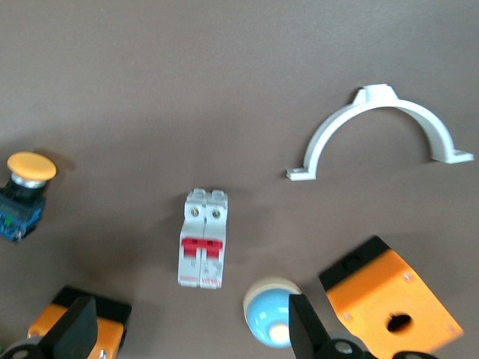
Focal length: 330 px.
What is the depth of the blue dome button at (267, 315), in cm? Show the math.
Physical size ≈ 6.3 cm
Endpoints: (262, 343), (276, 277)
Size in pixels = √((276 − 262)² + (343 − 277)²) = 67 px
Depth = focal length × physical size / size in pixels = 330 × 6.3 / 67 = 31.0 cm
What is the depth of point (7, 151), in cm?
30.7
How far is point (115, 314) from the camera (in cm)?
33.4
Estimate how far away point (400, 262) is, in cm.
26.8
